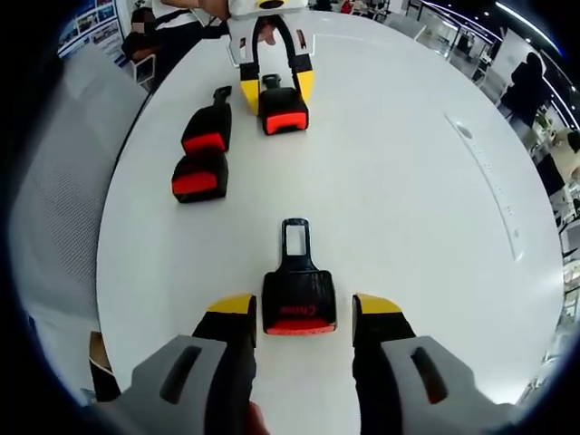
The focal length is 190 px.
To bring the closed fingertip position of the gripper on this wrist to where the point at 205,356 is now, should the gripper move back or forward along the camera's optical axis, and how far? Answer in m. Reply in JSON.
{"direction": "back", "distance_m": 0.077}

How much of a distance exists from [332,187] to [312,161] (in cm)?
3.6

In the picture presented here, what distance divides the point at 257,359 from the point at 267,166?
0.18m

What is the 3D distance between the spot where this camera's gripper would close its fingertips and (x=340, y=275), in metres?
0.04

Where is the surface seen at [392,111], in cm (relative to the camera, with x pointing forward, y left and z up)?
(24.6, -15.4, 16.9)

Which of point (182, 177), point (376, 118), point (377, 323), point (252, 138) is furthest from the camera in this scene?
point (376, 118)

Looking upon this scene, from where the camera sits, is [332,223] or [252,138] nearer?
[332,223]

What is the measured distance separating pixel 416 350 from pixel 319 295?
0.07 meters

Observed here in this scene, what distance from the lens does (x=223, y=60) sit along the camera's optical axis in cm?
32.4

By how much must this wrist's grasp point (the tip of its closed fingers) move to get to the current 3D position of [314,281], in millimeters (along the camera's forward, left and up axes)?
(-2, -8, 19)

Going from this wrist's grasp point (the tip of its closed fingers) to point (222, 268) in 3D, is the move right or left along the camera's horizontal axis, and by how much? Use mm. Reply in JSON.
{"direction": "left", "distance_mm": 66}

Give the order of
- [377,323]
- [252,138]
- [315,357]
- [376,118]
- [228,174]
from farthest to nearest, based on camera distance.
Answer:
[376,118], [252,138], [228,174], [315,357], [377,323]

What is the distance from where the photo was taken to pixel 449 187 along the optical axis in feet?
0.63

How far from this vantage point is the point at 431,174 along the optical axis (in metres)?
0.20

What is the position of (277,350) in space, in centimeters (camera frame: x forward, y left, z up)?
(12.5, 1.5, -10.5)

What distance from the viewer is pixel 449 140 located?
23.4 centimetres

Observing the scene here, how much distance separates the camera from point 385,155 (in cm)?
20.4

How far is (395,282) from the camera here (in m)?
0.15

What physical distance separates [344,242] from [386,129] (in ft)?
0.58

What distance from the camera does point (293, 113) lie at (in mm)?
183

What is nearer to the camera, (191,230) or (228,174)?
(191,230)

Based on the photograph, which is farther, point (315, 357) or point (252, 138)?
point (252, 138)

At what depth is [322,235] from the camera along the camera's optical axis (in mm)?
163

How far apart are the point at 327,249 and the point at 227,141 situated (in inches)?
5.93

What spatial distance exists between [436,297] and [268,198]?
194 mm

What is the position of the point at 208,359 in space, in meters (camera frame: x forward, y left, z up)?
(0.048, 0.030, -0.049)

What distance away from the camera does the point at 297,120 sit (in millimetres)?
191
